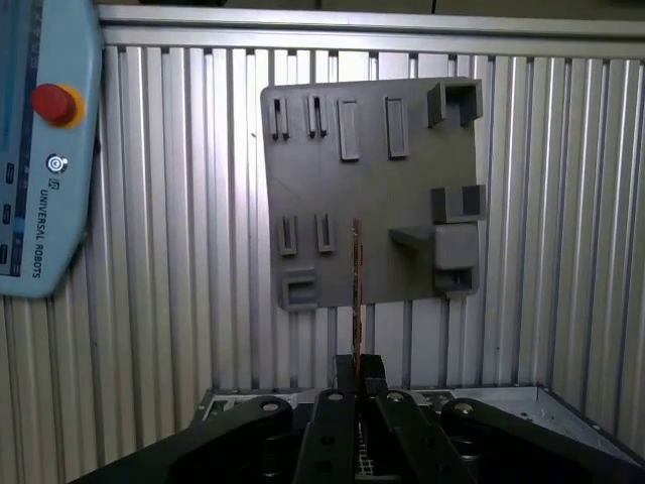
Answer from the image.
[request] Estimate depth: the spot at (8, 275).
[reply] approximately 13.8 inches
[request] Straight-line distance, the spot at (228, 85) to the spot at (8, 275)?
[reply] approximately 10.4 inches
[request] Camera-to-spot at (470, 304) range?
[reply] approximately 16.3 inches
